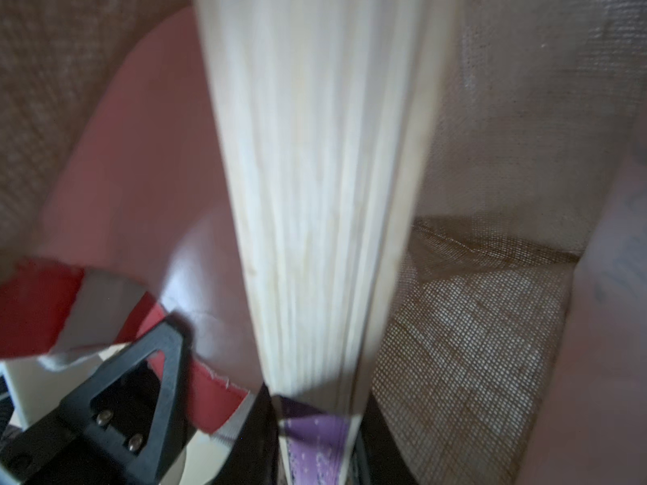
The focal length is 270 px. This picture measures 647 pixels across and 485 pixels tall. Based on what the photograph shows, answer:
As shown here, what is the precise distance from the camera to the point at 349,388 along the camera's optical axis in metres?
0.075

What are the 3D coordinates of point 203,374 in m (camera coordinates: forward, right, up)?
(0.152, -0.069, -0.070)

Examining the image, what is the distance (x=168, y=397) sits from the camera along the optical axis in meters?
0.146

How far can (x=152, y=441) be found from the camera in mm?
147

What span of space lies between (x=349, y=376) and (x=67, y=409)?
172 mm

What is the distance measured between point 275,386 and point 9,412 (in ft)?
0.688

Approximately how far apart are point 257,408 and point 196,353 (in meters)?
0.088

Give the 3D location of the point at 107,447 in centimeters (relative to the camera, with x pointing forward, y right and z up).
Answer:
(14.5, -12.1, -10.6)

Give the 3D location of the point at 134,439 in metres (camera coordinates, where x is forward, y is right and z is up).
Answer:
(0.148, -0.107, -0.104)

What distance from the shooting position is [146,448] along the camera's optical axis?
14.7 cm

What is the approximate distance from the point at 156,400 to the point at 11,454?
61mm

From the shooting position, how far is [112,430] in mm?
144

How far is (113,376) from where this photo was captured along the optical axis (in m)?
0.141

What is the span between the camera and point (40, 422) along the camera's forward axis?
5.48 inches

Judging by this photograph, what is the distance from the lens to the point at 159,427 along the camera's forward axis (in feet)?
0.482

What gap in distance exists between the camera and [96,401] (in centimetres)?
14.5
